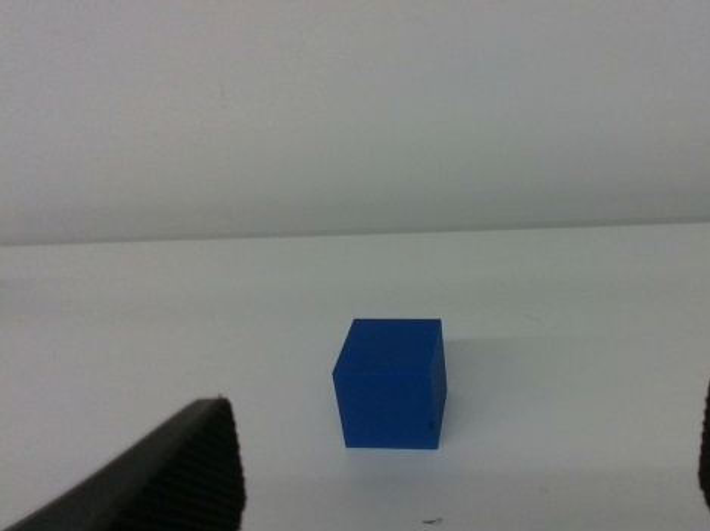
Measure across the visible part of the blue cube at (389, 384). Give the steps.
True size: about 6.8 cm
Edges: (389, 319), (389, 448)
Apparent size = 448 - 319 = 129 px
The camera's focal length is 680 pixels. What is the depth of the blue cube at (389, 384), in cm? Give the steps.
Distance from the camera = focal length * true size / apparent size = 680 * 6.8 / 129 = 35.8 cm
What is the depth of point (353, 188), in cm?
64.7
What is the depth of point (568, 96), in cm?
59.6
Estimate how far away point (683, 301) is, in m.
0.478
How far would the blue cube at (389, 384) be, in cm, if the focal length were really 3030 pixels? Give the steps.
Distance from the camera = focal length * true size / apparent size = 3030 * 6.8 / 129 = 159.7 cm
